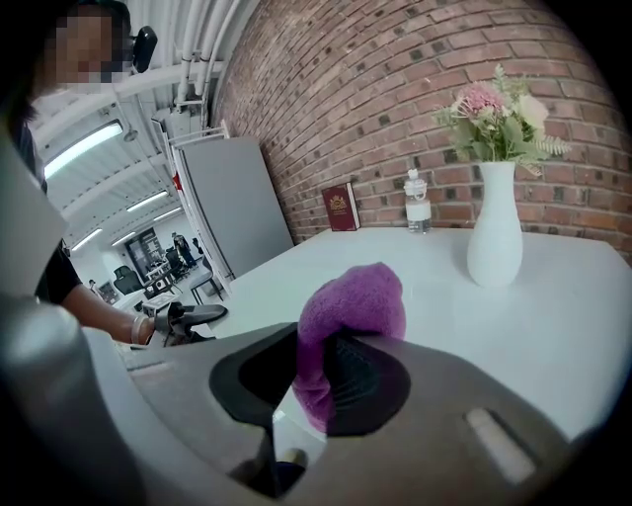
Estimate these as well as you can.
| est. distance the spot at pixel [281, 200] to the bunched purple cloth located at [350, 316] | 115 cm |
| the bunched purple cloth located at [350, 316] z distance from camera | 8 cm |
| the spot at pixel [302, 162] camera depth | 79 cm |
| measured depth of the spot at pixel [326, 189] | 69 cm |
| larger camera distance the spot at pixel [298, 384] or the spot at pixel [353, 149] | The spot at pixel [353, 149] |
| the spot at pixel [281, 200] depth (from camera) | 112 cm |
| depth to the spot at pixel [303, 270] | 48 cm |
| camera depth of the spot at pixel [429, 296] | 21 cm |
